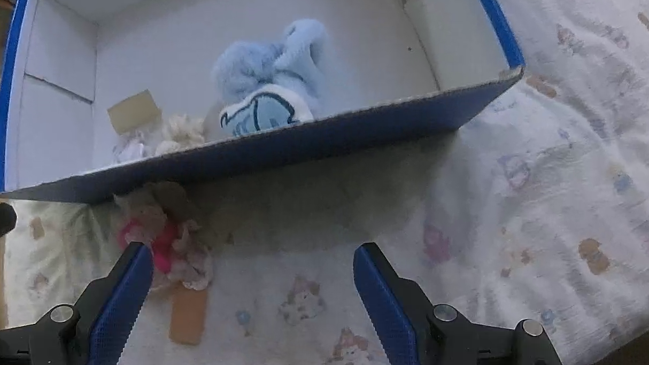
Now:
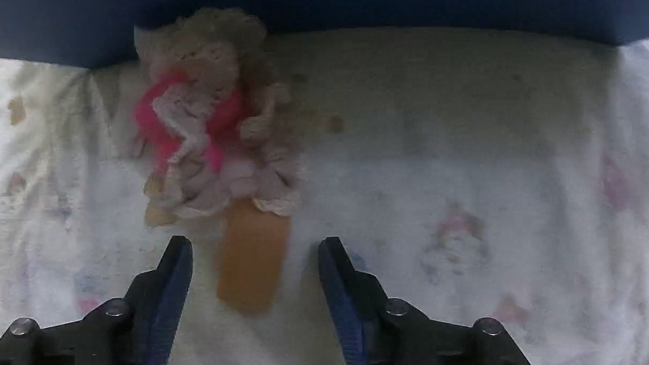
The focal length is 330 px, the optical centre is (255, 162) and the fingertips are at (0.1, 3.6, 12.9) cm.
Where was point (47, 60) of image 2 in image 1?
[60, 201]
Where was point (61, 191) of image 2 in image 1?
[75, 285]
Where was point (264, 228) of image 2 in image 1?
[192, 297]
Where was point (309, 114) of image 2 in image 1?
[214, 233]
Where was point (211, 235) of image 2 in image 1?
[165, 304]
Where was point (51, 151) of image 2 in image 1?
[67, 259]
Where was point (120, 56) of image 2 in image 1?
[108, 199]
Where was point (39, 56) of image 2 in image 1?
[59, 200]
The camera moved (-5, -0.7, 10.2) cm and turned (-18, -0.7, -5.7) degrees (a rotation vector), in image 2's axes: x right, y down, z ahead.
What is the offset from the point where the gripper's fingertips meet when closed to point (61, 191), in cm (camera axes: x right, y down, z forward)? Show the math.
Same point in image 1: (75, 285)
Lens distortion: too large to triangulate
Depth by eye: about 17.9 cm
Right of the camera: about -12.1 cm
Down from the camera: about 1.8 cm
From the fingertips = (right, down, depth) - fingertips = (-12.1, 1.8, 17.9) - (0.1, 3.6, 12.9) = (-12.2, -1.8, 5.0) cm
Would closing now pinch that exact spot? no
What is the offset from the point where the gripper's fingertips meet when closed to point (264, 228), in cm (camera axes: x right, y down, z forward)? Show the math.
Same point in image 1: (192, 297)
Lens distortion: too large to triangulate
Depth by eye: about 13.0 cm
Right of the camera = (x - centre x) * depth / focal length = (264 - 255) * 13.0 / 330 = 0.4 cm
Down from the camera = (y - centre y) * depth / focal length = (228 - 162) * 13.0 / 330 = 2.6 cm
From the fingertips = (right, down, depth) - fingertips = (0.4, 2.6, 13.0) - (0.1, 3.6, 12.9) = (0.3, -1.0, 0.1) cm
Would closing now pinch that exact spot? yes
